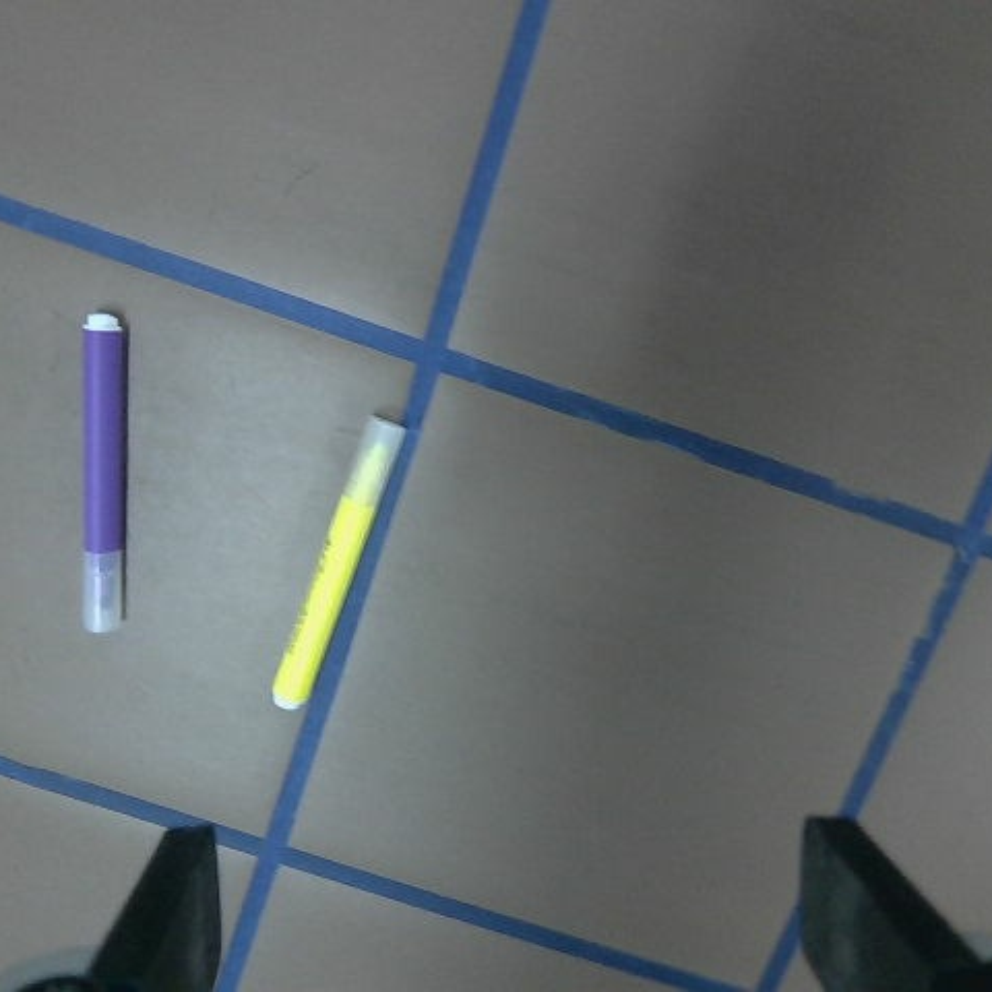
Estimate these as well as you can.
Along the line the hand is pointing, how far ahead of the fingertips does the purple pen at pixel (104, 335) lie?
About 20.5 cm
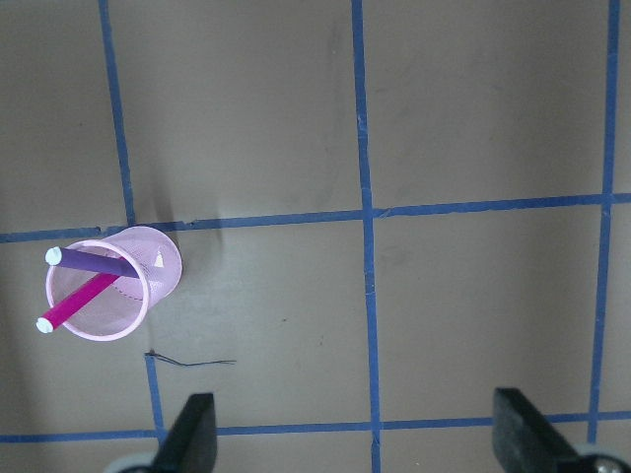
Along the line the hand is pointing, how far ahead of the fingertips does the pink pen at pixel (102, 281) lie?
About 25.9 cm
